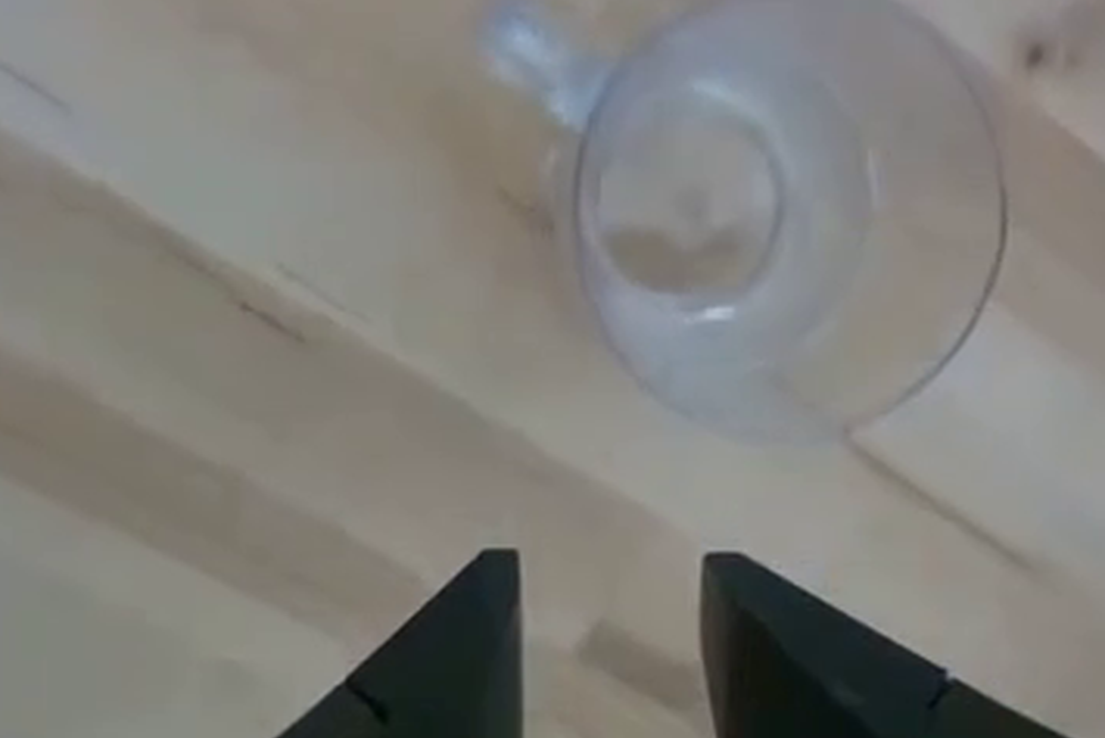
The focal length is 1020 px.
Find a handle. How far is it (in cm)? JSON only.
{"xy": [533, 54], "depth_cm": 23.0}
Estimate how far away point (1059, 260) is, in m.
0.251
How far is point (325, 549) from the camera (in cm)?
25.1
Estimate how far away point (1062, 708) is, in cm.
28.0
